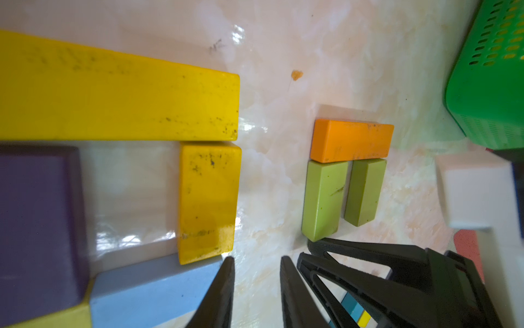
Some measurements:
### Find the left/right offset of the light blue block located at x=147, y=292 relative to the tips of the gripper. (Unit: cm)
5.5 cm to the left

